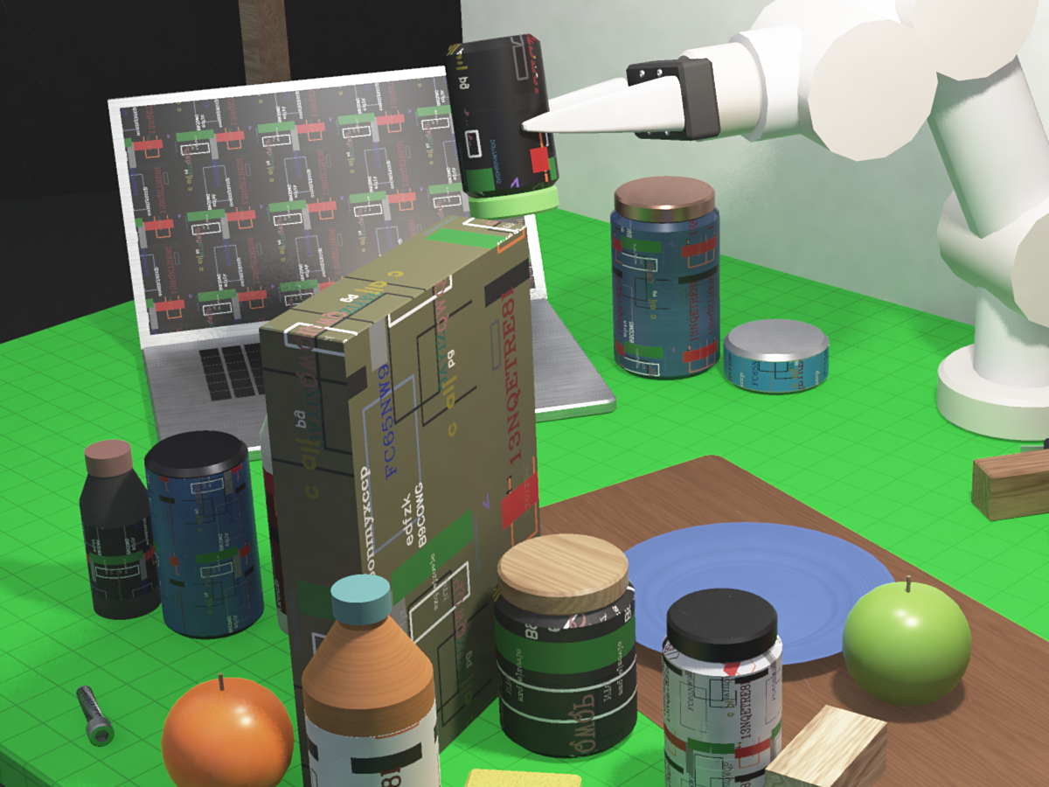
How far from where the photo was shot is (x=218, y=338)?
5.989ft

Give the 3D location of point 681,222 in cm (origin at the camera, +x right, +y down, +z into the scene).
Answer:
(12.4, -13.5, 167.9)

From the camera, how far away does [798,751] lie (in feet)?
3.826

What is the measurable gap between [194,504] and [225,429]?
32.2 centimetres

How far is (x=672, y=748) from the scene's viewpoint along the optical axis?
45.83 inches

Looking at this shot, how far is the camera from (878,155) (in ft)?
4.777

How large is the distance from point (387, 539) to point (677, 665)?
6.67 inches

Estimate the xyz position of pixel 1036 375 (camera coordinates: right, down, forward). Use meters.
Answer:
(0.384, -0.013, 1.597)

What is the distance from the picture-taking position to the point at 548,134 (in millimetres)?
1403

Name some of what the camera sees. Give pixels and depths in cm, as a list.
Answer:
- bottle (118,533): 137.7 cm

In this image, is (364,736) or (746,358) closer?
(364,736)

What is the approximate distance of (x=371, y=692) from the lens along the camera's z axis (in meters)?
1.070

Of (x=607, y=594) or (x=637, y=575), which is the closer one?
(x=607, y=594)

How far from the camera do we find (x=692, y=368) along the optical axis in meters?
1.725

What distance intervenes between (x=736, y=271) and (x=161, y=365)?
0.539 metres

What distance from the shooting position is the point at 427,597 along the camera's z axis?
1193 mm

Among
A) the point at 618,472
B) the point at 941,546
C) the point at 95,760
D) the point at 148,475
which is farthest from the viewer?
the point at 618,472

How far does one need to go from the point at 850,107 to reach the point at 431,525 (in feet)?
1.495
